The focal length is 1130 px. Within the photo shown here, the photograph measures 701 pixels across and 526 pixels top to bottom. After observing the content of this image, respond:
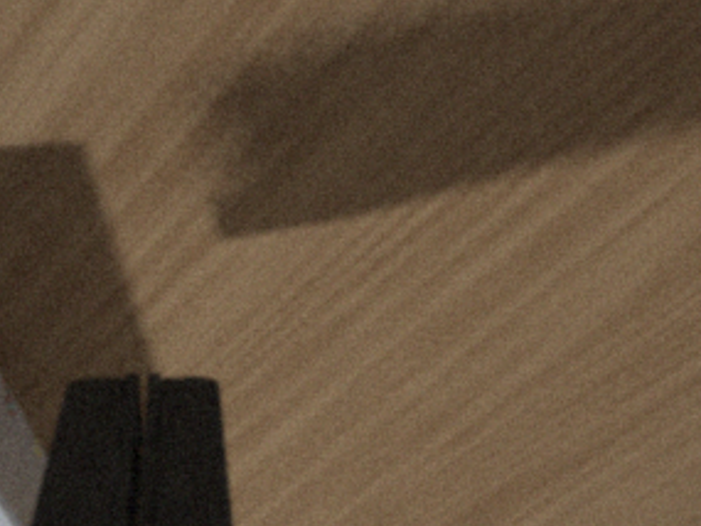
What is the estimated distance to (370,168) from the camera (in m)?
0.161

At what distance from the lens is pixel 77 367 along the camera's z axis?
0.176 meters

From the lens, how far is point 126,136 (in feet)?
0.462

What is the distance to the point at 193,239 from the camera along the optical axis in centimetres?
16.1

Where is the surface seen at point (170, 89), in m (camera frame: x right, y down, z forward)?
(-0.022, -0.021, 0.137)

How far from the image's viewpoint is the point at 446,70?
0.493 ft

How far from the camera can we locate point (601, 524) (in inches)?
12.10

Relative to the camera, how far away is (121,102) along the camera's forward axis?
0.446ft

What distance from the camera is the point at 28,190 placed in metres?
0.142

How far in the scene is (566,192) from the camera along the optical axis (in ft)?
0.595
